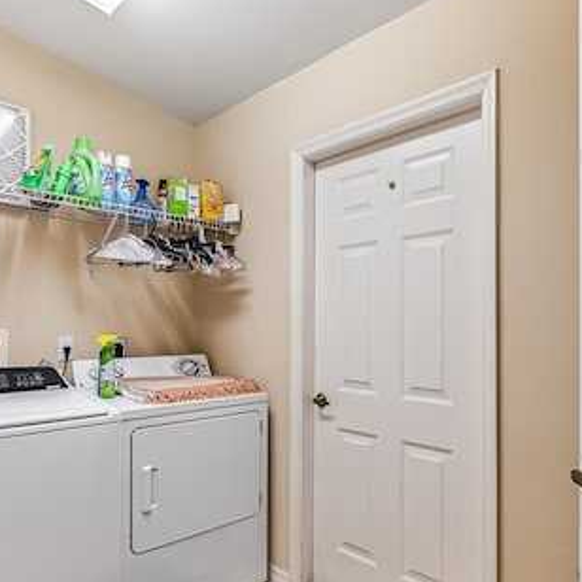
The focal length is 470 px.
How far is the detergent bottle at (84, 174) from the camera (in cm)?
204.9
